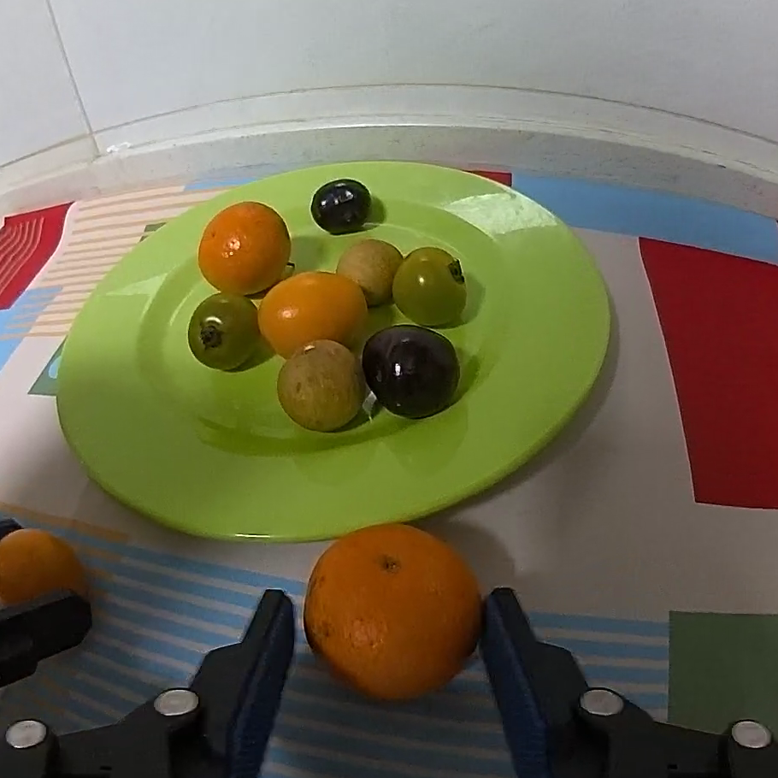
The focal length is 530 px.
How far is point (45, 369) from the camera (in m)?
0.214
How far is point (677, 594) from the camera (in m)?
0.132
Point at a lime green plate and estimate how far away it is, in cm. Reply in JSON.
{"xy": [201, 449], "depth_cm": 16.3}
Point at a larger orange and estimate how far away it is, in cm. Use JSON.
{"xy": [391, 604], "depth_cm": 10.4}
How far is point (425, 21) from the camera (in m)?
0.197
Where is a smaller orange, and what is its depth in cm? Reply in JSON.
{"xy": [244, 244], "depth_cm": 19.2}
